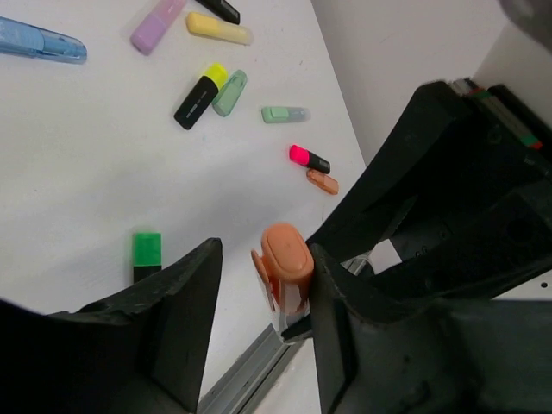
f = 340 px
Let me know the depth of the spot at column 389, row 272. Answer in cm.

13.7

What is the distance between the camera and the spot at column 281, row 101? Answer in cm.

55.1

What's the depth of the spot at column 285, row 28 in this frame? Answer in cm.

59.7

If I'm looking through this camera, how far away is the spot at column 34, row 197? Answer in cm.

27.0

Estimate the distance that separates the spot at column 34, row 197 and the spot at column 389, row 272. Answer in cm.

27.8

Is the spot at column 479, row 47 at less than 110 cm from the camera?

yes

